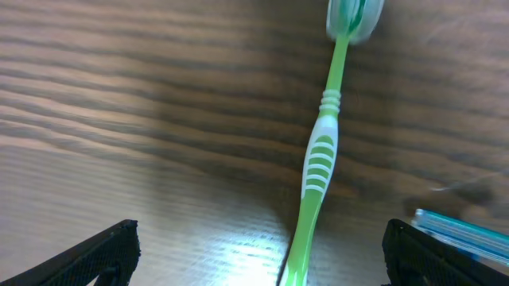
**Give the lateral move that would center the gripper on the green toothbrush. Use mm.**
From here, 44 millimeters to the right.

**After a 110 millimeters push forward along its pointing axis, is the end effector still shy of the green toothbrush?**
no

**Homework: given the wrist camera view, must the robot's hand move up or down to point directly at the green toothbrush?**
Nudge it up.

